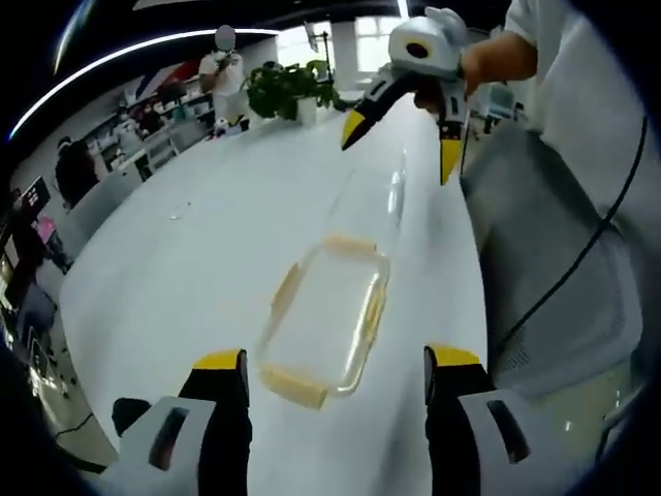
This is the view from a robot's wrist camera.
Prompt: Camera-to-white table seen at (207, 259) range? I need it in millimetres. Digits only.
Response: 302

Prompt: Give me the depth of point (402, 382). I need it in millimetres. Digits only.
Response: 170

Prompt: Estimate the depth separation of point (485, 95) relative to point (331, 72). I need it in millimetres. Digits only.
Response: 334

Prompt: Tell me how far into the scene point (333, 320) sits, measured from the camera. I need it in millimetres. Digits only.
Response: 224

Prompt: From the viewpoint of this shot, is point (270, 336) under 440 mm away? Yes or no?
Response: yes

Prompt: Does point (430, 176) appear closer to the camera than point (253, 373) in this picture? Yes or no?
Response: no

